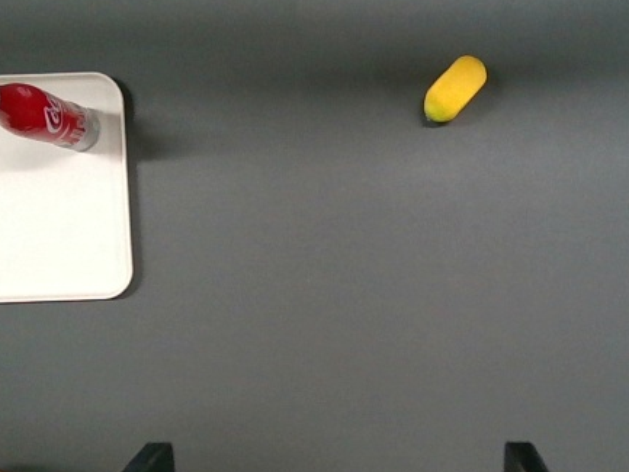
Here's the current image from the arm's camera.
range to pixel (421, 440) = 67.1 cm.
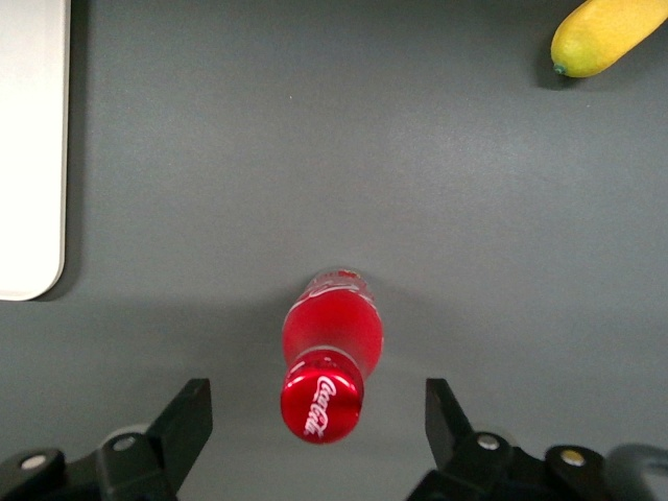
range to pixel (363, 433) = 32.1 cm.
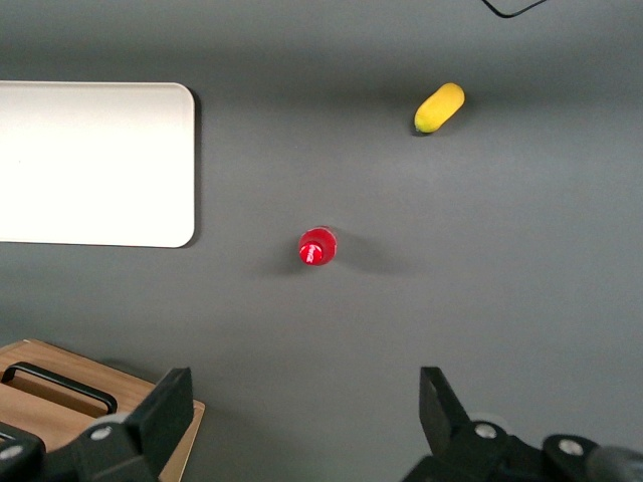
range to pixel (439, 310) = 64.0 cm.
